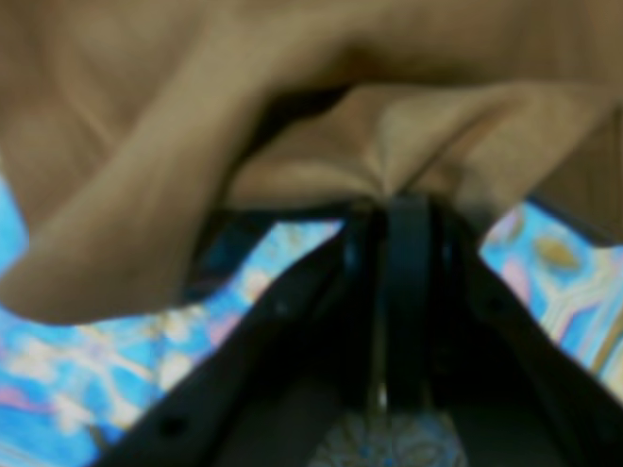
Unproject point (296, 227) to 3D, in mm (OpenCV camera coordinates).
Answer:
(-3, -1, 136)

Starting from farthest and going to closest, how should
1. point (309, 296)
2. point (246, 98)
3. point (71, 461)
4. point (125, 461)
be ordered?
point (71, 461) > point (246, 98) > point (309, 296) > point (125, 461)

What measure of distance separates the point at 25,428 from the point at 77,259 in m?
0.067

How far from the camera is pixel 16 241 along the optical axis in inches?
6.08

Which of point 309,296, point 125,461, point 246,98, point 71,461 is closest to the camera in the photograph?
point 125,461

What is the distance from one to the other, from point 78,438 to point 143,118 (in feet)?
0.315

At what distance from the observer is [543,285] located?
0.140 metres

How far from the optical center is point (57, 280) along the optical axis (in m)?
0.131

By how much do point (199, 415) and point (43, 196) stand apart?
0.094 m

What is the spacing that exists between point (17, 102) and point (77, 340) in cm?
6.4

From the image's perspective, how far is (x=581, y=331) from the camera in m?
0.140

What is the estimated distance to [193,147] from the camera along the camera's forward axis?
0.123m

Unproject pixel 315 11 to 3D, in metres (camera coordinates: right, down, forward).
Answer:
(0.002, -0.050, 0.120)

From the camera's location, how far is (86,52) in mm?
133

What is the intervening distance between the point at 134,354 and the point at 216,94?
0.260 feet

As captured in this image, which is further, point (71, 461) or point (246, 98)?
point (71, 461)

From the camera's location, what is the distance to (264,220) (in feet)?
0.446

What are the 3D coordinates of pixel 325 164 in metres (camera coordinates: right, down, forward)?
(0.004, -0.015, 0.117)

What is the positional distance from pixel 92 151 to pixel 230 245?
0.129 feet

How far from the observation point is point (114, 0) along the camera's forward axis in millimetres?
131

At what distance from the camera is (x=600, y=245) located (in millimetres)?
134

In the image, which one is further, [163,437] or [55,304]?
[55,304]
